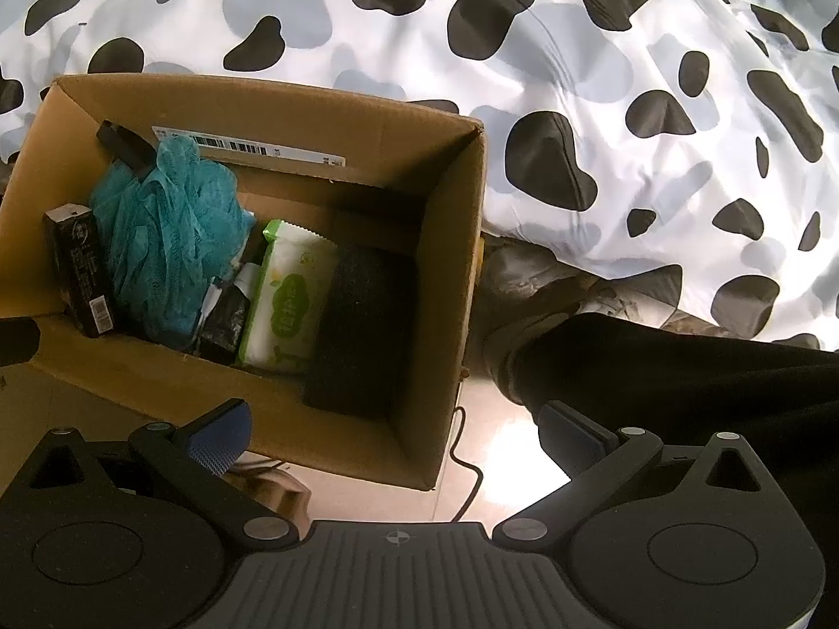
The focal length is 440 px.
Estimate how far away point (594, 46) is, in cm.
22.4
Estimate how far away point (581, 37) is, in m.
0.23
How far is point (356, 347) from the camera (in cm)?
21.4
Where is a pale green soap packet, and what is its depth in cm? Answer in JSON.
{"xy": [300, 259], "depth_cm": 28.4}
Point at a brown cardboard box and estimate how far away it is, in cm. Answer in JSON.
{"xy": [408, 190], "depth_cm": 25.9}
